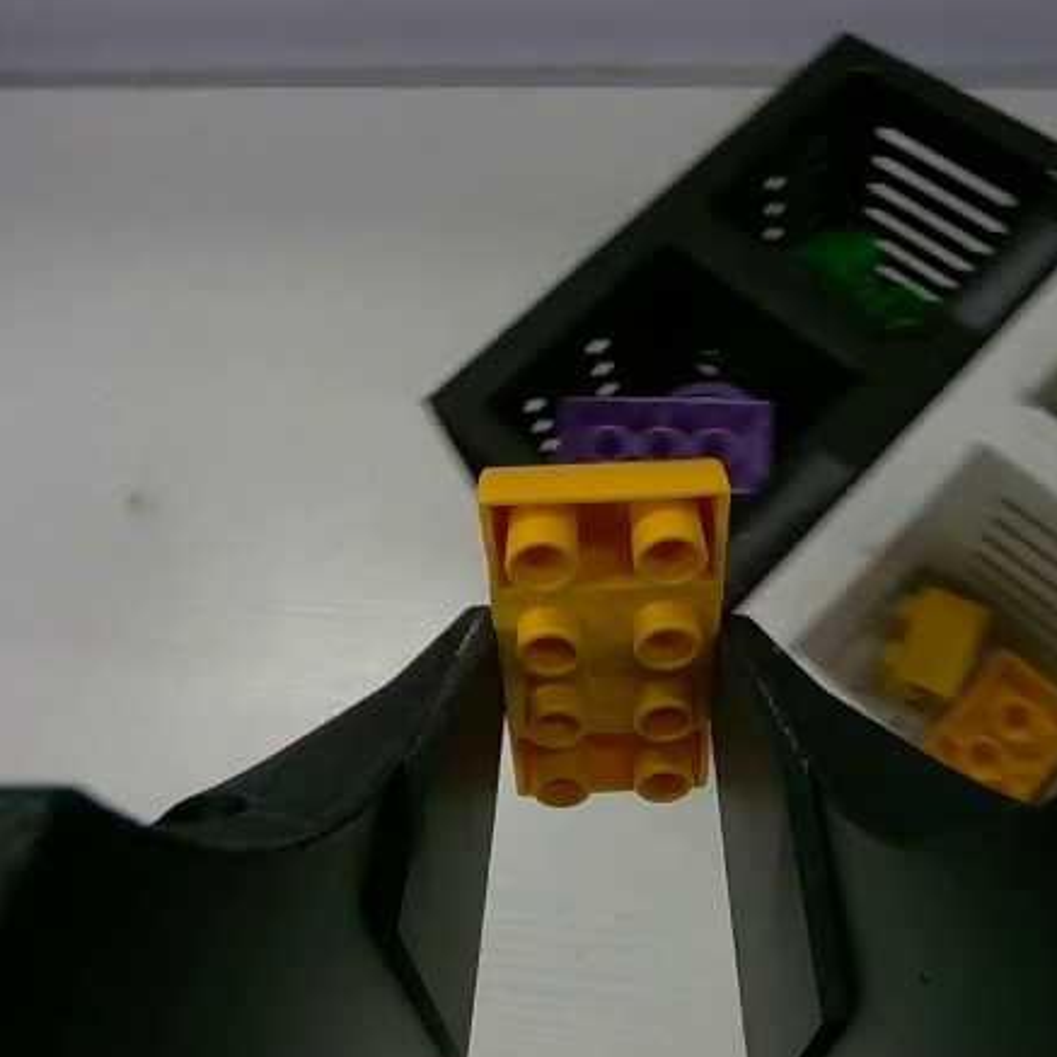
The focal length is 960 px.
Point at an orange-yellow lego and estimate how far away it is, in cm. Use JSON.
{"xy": [603, 576], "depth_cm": 12.5}
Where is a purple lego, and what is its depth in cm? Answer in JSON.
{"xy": [663, 436], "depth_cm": 28.7}
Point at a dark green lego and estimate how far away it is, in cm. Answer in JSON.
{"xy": [857, 262], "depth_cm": 34.9}
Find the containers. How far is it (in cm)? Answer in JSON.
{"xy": [857, 557], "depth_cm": 23.6}
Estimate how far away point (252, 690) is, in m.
0.38
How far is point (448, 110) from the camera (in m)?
0.51
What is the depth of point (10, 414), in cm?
45.9
